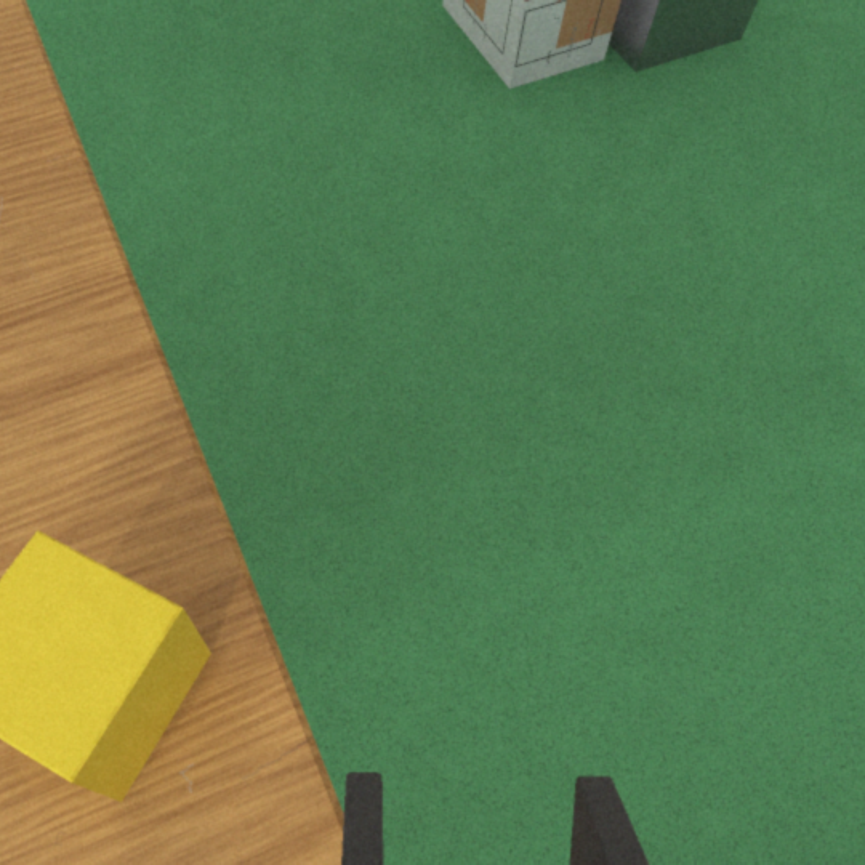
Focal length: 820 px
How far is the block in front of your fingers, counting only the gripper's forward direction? approximately 56 mm
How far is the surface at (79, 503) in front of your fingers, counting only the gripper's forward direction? approximately 125 mm
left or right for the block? left
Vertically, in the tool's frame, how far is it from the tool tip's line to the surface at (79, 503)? 9 mm up
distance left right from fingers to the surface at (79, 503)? 103 mm left
